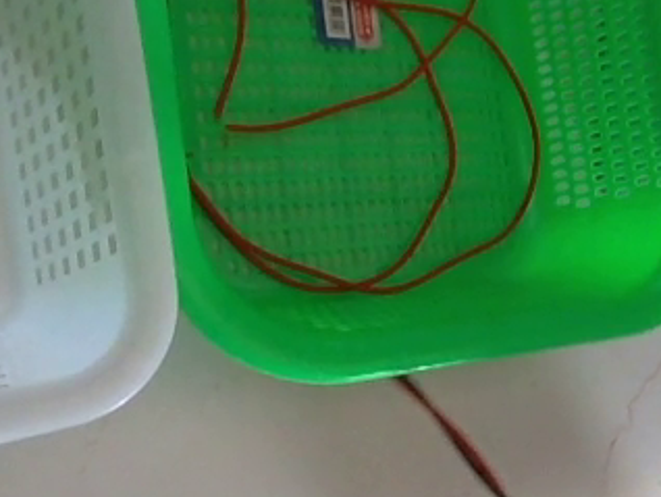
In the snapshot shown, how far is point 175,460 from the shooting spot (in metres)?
0.351

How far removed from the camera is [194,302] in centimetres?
27.0

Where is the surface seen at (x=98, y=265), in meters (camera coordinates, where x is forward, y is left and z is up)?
(0.275, 0.076, -0.006)

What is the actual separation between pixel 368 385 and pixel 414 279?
5.8 cm

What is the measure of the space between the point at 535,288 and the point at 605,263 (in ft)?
0.133

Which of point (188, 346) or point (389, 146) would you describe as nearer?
point (188, 346)

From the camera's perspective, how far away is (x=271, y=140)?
38.9 cm

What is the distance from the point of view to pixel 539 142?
44.4 cm

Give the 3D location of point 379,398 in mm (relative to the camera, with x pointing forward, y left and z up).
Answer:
(394, -24, -73)

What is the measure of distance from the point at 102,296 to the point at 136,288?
0.021 meters

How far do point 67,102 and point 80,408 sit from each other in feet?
0.352

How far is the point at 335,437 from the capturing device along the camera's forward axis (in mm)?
382

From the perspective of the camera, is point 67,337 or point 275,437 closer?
point 67,337

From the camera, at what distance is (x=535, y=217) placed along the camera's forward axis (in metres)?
0.440

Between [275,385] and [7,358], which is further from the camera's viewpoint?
[275,385]

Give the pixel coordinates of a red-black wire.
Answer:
[493, 485]

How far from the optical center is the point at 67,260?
30.1 cm

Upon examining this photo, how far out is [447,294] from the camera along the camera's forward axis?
0.399 metres
